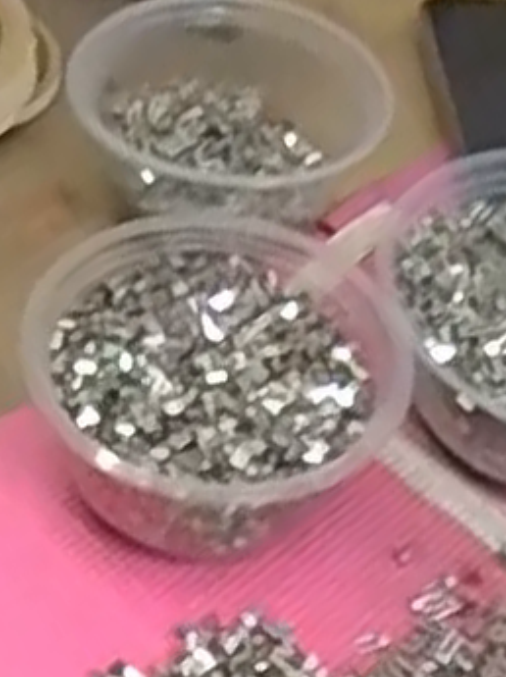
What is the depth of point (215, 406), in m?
0.431
